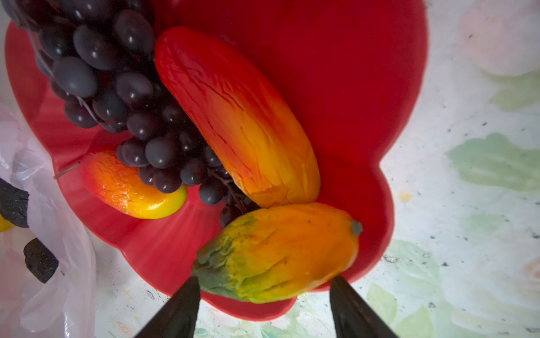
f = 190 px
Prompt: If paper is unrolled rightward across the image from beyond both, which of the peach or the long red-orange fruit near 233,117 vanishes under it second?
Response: The long red-orange fruit

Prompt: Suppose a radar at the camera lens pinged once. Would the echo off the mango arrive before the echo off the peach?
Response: Yes

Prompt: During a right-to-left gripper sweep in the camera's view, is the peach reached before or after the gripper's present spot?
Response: After

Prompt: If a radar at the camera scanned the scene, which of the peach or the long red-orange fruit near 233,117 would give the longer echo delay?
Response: The peach

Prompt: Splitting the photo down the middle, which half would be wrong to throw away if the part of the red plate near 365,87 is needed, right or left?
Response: Right

